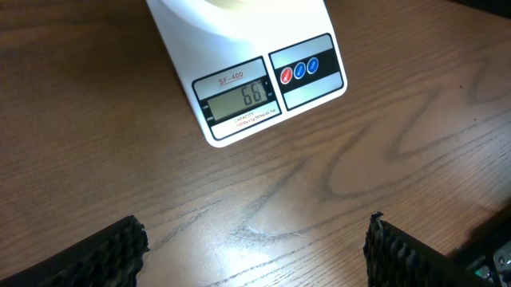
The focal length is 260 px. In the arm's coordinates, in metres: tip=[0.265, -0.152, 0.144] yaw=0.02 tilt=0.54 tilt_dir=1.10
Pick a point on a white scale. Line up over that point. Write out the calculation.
White scale: pixel (256, 55)
Where the gripper would land: (211, 181)
Gap right in the image ~ 0.034 m
Gap up in the image ~ 0.113 m
Image right, in the arm's axes = (cos(yaw), sin(yaw)) = (cos(0.02), sin(0.02)) = (1.000, 0.020)
Image up, in the arm's axes = (-sin(yaw), cos(yaw)) = (-0.020, 1.000)
Move = gap right * image right + gap up * image up = 0.034 * (1.000, 0.020) + 0.113 * (-0.020, 1.000) = (0.032, 0.114) m
Target = tip + move = (0.265, -0.152) + (0.032, 0.114) = (0.297, -0.038) m
Length of the move = sqrt(0.032**2 + 0.114**2) = 0.118 m
Lined up before the move (within 0.02 m)? 0.118 >= 0.02, so no
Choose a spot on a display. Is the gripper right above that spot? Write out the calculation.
Display: pixel (245, 96)
Where the gripper would land: (211, 181)
Gap right in the image ~ 0.026 m
Gap up in the image ~ 0.077 m
Image right, in the arm's axes = (cos(yaw), sin(yaw)) = (cos(0.02), sin(0.02)) = (1.000, 0.020)
Image up, in the arm's axes = (-sin(yaw), cos(yaw)) = (-0.020, 1.000)
Move = gap right * image right + gap up * image up = 0.026 * (1.000, 0.020) + 0.077 * (-0.020, 1.000) = (0.024, 0.078) m
Target = tip + move = (0.265, -0.152) + (0.024, 0.078) = (0.289, -0.074) m
Length of the move = sqrt(0.024**2 + 0.078**2) = 0.082 m
Lined up (within 0.02 m)? 0.082 >= 0.02, so no
